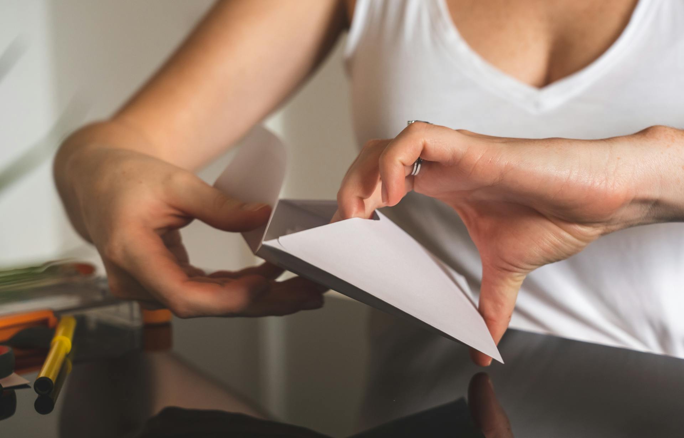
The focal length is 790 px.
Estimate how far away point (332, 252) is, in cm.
38.5
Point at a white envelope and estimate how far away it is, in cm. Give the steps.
Position in the image: (351, 250)
Edge pixels: (224, 170), (501, 361)
Apparent size = √((501 − 224)² + (361 − 170)²) = 336 px
Physical size ≈ 18.1 cm
Distance from the camera = focal length × physical size ÷ apparent size = 790 × 18.1 ÷ 336 = 42.6 cm
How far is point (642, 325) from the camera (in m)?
0.680
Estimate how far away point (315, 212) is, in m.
0.505
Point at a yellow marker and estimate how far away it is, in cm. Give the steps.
Position in the image: (55, 355)
Edge pixels: (40, 394), (71, 316)
Apparent size = √((71 − 40)² + (394 − 316)²) = 84 px
Physical size ≈ 5.0 cm
Distance from the camera = focal length × physical size ÷ apparent size = 790 × 5.0 ÷ 84 = 47.0 cm
